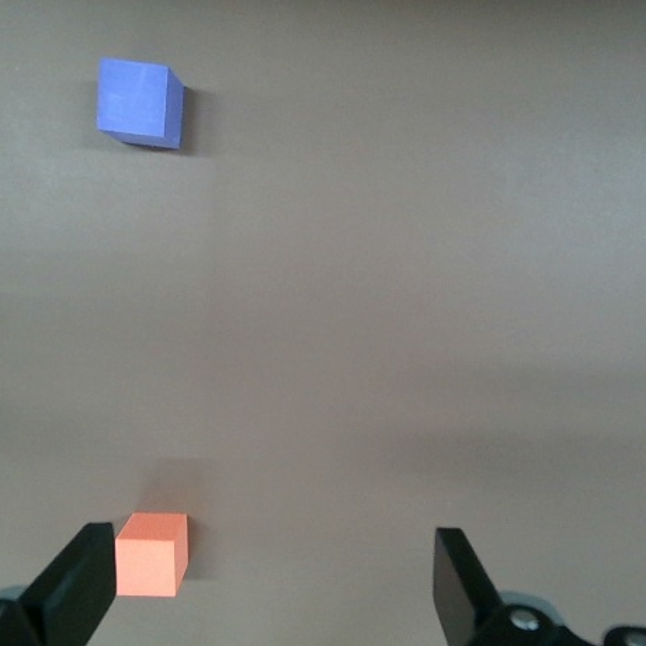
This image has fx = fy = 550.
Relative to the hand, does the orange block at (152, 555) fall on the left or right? left
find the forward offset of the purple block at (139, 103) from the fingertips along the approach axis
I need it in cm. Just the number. 33.6
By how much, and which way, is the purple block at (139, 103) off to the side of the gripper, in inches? 5.5 left
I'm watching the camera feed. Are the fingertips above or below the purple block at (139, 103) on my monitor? below
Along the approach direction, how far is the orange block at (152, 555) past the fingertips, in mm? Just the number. 365
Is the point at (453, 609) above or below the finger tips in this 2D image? below
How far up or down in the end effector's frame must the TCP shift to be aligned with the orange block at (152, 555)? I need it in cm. 20.3 down
